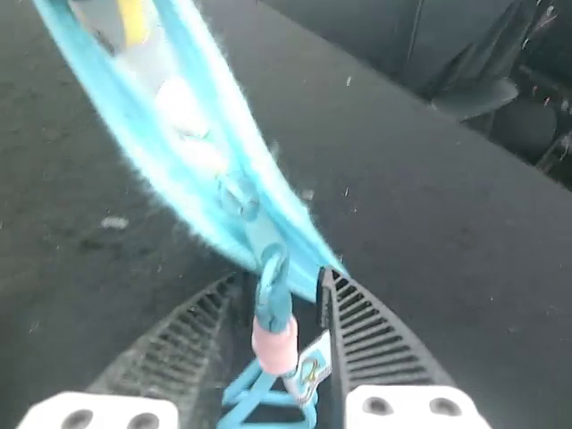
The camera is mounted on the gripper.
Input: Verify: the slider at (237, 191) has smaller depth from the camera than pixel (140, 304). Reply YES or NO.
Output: YES
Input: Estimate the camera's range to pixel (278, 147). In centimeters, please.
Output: It's about 35 cm away.
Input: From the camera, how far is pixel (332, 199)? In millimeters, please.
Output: Looks like 321 mm.
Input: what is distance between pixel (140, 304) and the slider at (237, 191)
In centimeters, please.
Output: approx 13 cm
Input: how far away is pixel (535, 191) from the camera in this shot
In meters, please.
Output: 0.37 m.
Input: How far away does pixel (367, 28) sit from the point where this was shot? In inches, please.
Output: Somewhere near 25 in.
